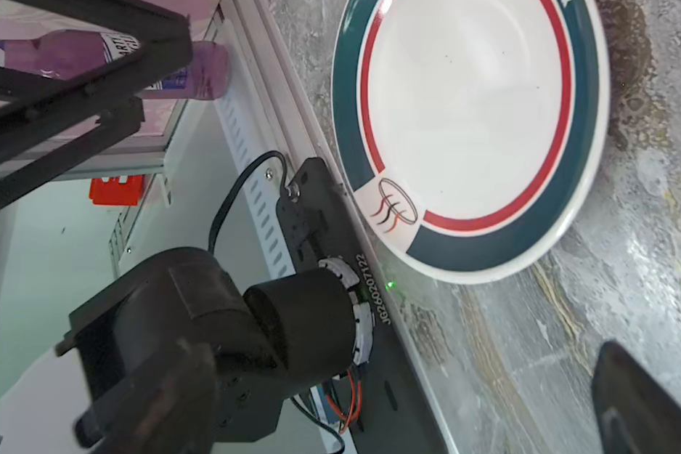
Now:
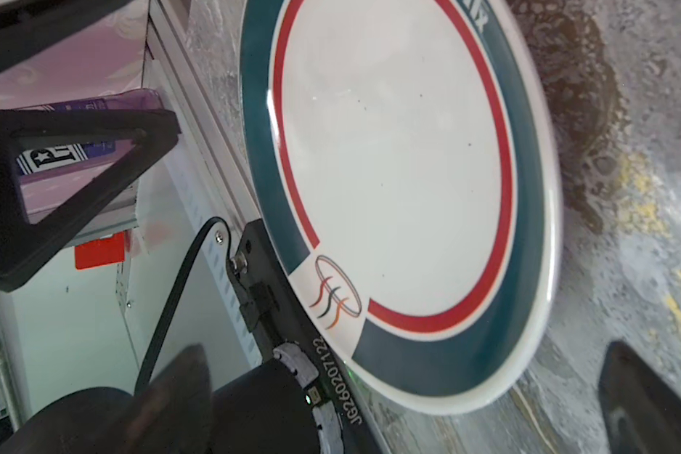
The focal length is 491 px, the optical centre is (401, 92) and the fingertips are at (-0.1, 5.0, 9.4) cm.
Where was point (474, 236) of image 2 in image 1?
[526, 156]
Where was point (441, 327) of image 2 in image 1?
[486, 225]
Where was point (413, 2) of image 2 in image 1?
out of view
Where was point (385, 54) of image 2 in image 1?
[477, 21]
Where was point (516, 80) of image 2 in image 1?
[588, 40]
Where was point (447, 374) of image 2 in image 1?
[487, 255]
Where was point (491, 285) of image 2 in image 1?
[535, 192]
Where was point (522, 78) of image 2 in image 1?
[594, 38]
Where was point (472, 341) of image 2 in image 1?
[511, 232]
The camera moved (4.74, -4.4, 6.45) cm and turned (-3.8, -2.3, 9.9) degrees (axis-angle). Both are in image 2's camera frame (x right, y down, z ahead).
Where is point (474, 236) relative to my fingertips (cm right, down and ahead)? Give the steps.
In image 1: (526, 156)
Lens distortion: small
Corrected for the turn = (526, 156) rotated by (3.8, 2.3, -9.9) degrees = (553, 100)
Disparity in y = 100 - 236 = -136 px
Pixels from centre = 100 - 92 = 8 px
Depth = (focal length · move down - pixels from centre · move ahead) / disparity = (491 · (-4.4) - 8 · 6.45) / (-136) = (-2160.4 - 51.6) / (-136) = -2212 / (-136) = 16.3 cm
Right of the camera ≈ 2.4 cm
Down from the camera ≈ 4.4 cm
Offset = (right, down, depth) - fingertips = (2.4, 4.4, 16.3) - (-0.1, 5.0, 9.4) = (2.5, -0.6, 6.9) cm
Would the fingertips close on that exact spot? no
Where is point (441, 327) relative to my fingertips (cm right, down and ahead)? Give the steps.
In image 1: (486, 225)
Lens distortion: small
Corrected for the turn = (486, 225) rotated by (3.8, 2.3, -9.9) degrees = (524, 174)
Disparity in y = 174 - 327 = -153 px
Pixels from centre = 174 - 92 = 82 px
Depth = (focal length · move down - pixels from centre · move ahead) / disparity = (491 · (-4.4) - 82 · 6.45) / (-153) = (-2160.4 - 528.9) / (-153) = -2689.3 / (-153) = 17.6 cm
Right of the camera ≈ 1.5 cm
Down from the camera ≈ 7.9 cm
Offset = (right, down, depth) - fingertips = (1.5, 7.9, 17.6) - (-0.1, 5.0, 9.4) = (1.6, 2.9, 8.2) cm
Would the fingertips close on that exact spot? no
